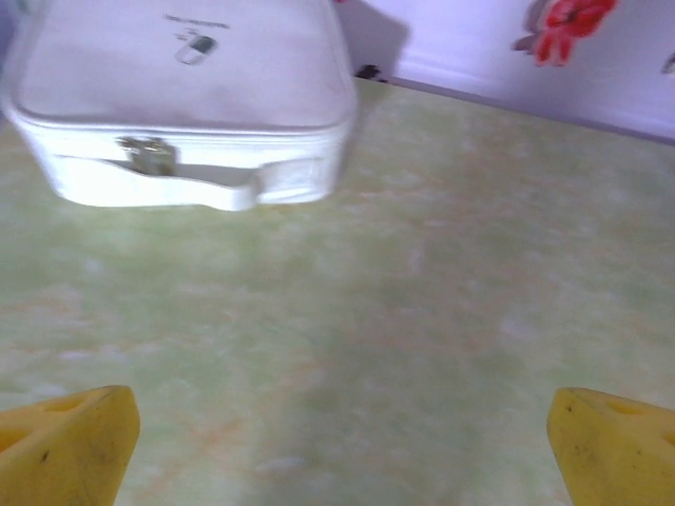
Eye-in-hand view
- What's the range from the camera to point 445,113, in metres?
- Approx. 0.499 metres
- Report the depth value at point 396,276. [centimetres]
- Approx. 36.3 centimetres
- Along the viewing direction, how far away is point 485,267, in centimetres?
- Approx. 38.5 centimetres
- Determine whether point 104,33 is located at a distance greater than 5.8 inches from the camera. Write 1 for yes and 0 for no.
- 1
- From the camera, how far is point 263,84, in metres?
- Approx. 0.330 metres
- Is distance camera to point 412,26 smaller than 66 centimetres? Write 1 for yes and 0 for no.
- 1
